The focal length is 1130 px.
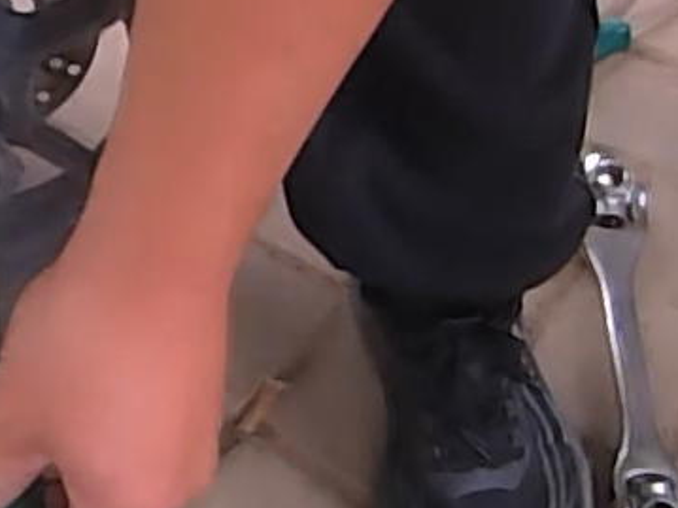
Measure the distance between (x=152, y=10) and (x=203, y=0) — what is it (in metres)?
0.021

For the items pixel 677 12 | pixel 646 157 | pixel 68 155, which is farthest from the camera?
pixel 677 12

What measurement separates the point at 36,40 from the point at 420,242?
208 mm

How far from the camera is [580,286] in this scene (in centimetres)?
65.7

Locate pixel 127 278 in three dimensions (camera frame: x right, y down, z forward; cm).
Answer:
(-5.7, 0.7, 30.9)

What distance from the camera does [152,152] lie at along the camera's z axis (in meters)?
0.292

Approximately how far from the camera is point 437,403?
539mm

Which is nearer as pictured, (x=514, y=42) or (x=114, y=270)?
(x=114, y=270)

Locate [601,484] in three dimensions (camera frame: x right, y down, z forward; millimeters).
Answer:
(137, 120, 586)

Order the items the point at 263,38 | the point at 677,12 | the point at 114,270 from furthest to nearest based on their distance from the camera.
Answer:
1. the point at 677,12
2. the point at 114,270
3. the point at 263,38

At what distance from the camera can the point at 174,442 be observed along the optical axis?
1.089 feet

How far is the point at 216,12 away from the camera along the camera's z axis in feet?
0.879

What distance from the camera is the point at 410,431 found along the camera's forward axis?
1.802 ft

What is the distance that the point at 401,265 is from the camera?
0.512 metres

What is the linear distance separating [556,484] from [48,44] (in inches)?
12.74

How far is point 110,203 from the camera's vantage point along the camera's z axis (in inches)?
12.05

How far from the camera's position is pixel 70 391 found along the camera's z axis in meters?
0.315

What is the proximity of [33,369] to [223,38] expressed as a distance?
0.374 ft

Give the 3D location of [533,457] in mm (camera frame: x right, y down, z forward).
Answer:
(95, 99, 548)

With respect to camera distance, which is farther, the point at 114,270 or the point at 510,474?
the point at 510,474

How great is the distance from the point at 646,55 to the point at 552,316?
0.218 metres

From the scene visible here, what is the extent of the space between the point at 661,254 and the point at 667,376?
0.270ft
